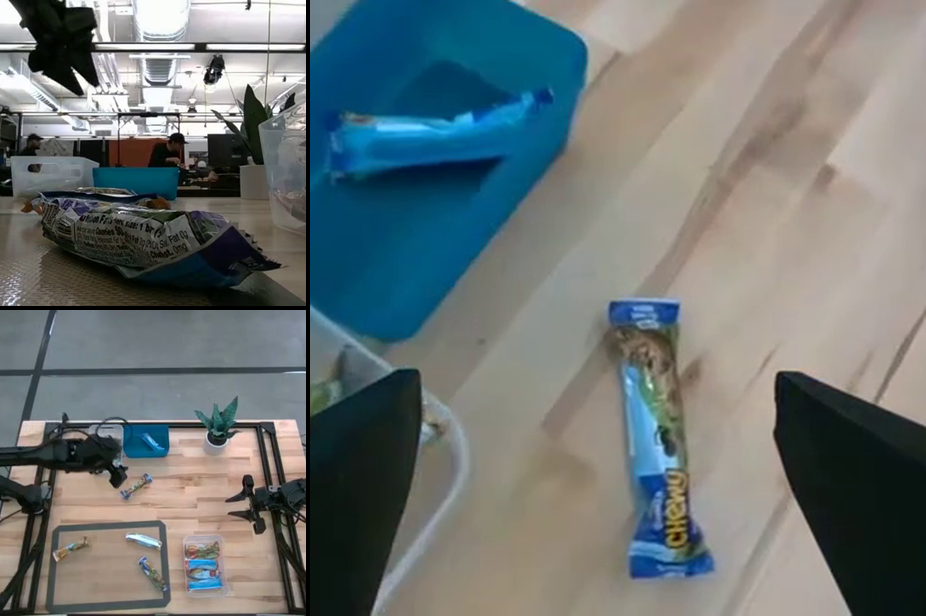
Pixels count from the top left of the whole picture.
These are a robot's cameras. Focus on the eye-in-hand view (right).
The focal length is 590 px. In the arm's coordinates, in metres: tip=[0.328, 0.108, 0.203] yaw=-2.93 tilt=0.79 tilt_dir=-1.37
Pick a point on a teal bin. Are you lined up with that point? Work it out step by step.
Teal bin: pixel (411, 176)
Going straight down, the gripper lands at: (566, 502)
Error right in the image: about -0.089 m
Error up in the image: about 0.183 m
Image right, in the arm's axes = (cos(yaw), sin(yaw)) = (cos(-2.93), sin(-2.93)) = (-0.978, -0.210)
Image up, in the arm's axes = (-sin(yaw), cos(yaw)) = (0.210, -0.978)
Move = error right * image right + error up * image up = -0.089 * (-0.978, -0.210) + 0.183 * (0.210, -0.978) = (0.125, -0.160) m
Target = tip + move = (0.328, 0.108) + (0.125, -0.160) = (0.453, -0.052) m
Length of the move = sqrt(0.125^2 + (-0.160)^2) = 0.203 m
Lined up (within 0.02 m)? 0.203 >= 0.02, so no
